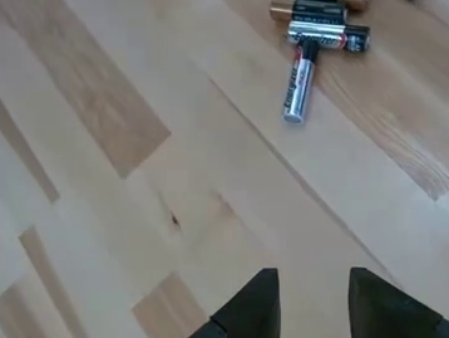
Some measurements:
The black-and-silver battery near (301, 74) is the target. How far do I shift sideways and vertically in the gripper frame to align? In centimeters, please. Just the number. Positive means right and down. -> [0.6, -5.2]
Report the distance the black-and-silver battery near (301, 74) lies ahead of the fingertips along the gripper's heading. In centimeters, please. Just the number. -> 15.9
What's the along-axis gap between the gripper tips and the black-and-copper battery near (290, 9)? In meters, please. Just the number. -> 0.187
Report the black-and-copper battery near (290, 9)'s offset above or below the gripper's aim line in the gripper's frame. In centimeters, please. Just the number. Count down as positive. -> -9.0
